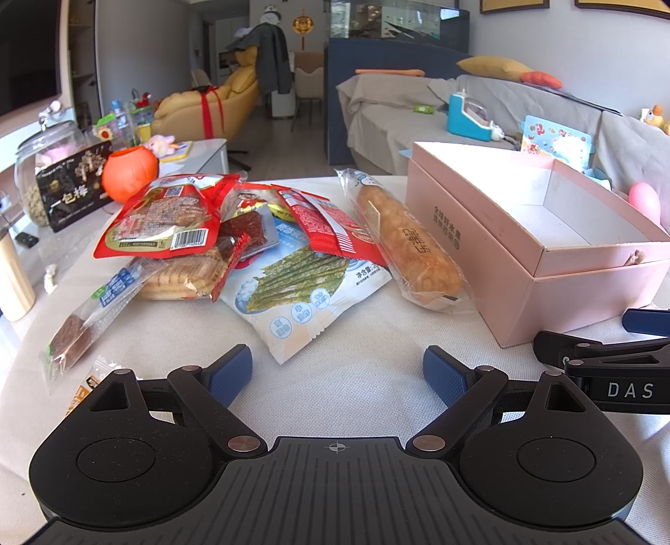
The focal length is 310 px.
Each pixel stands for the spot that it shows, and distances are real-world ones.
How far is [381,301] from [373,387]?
6.3 centimetres

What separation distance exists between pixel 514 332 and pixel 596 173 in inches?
39.83

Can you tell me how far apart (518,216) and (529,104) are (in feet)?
3.858

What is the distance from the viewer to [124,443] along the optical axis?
5.1 cm

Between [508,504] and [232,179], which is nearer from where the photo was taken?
[508,504]

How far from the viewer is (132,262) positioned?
18.6 cm

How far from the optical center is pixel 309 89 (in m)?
2.773

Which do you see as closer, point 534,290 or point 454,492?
point 454,492

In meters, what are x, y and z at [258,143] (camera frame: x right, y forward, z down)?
(-0.706, 2.629, -1.217)

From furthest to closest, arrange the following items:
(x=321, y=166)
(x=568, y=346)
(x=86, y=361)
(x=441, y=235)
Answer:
(x=321, y=166)
(x=441, y=235)
(x=86, y=361)
(x=568, y=346)

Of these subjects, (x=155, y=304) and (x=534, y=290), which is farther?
(x=155, y=304)

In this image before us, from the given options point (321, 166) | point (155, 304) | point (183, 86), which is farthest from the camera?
point (183, 86)

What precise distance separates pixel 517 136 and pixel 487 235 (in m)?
1.271

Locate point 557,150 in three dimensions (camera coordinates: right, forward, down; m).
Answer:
(0.773, 0.823, -0.440)

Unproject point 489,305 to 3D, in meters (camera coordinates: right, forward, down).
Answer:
(0.092, 0.172, 0.017)

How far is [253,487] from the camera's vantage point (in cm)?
4.6

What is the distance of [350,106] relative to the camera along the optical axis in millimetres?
1620

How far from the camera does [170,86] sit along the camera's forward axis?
3665 mm

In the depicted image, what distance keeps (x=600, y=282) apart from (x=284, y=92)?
6.811 ft

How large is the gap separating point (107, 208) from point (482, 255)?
808mm

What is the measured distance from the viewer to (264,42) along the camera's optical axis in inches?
58.13

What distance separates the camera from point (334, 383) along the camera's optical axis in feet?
0.481

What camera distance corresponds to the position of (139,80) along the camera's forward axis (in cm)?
268.7
